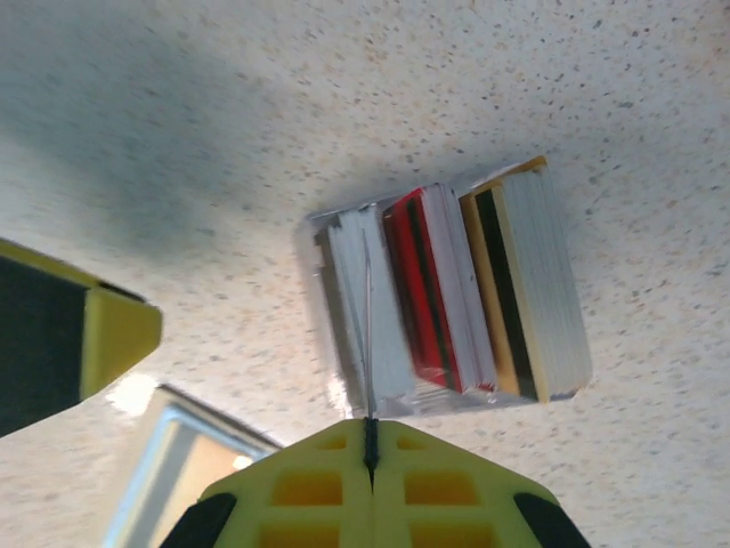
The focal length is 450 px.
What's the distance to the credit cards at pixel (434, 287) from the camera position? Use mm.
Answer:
~187mm
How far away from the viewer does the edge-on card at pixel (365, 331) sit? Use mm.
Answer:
~197mm
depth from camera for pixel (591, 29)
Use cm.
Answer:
~24.2cm
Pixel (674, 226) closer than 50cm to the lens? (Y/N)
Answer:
Y
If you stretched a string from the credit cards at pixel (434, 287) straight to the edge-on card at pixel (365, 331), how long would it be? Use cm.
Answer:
~3.6cm
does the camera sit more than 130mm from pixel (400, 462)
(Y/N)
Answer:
N
